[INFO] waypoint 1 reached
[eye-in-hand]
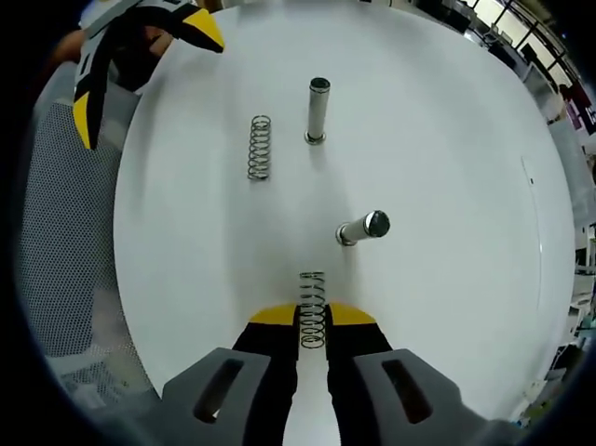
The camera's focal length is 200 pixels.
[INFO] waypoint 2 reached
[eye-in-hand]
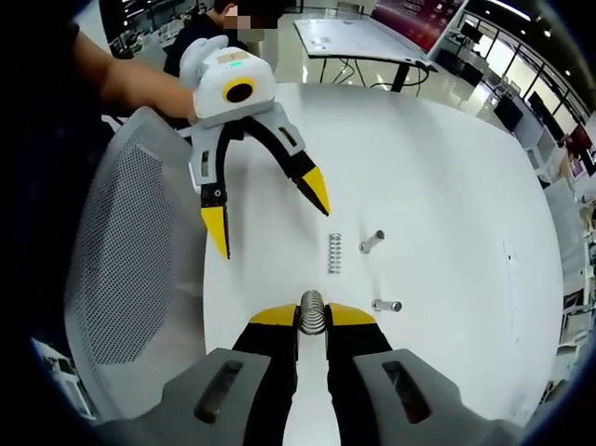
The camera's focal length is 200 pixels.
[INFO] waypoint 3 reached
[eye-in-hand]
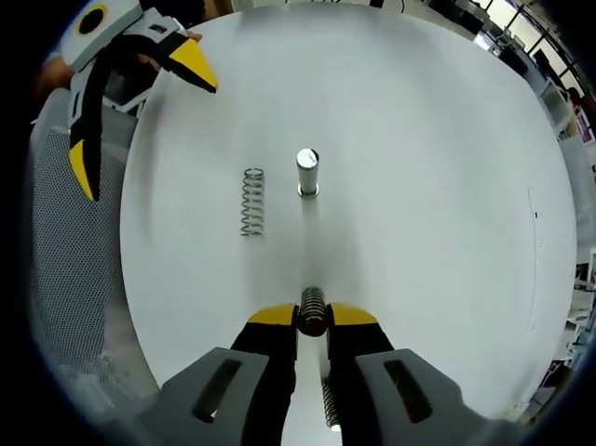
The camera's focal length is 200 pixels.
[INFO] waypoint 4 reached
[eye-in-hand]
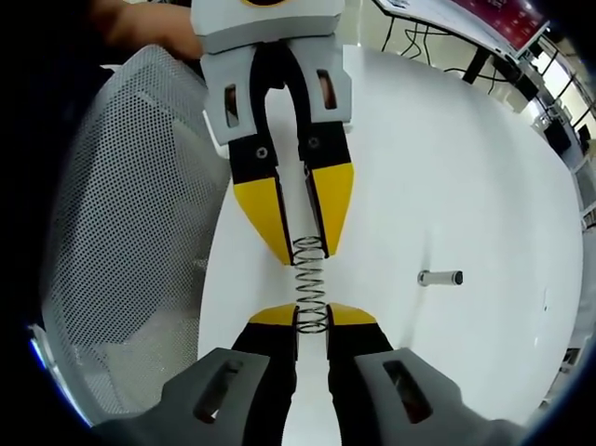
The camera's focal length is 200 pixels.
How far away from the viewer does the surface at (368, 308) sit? About 161 mm
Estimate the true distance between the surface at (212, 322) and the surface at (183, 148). About 187 mm
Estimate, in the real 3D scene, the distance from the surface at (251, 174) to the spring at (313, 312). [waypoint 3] About 112 mm
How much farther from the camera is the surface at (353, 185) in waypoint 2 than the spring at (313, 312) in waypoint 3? 190 mm
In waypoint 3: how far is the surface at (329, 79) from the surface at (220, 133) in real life About 123 mm
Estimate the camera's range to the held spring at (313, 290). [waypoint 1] About 126 mm
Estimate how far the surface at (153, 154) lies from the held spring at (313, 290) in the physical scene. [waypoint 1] About 189 mm
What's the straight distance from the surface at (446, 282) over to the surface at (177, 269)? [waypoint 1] About 217 mm
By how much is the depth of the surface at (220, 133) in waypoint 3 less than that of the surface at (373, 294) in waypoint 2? 73 mm
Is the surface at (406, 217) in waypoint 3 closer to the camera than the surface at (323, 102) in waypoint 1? No
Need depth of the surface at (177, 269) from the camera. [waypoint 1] About 125 mm
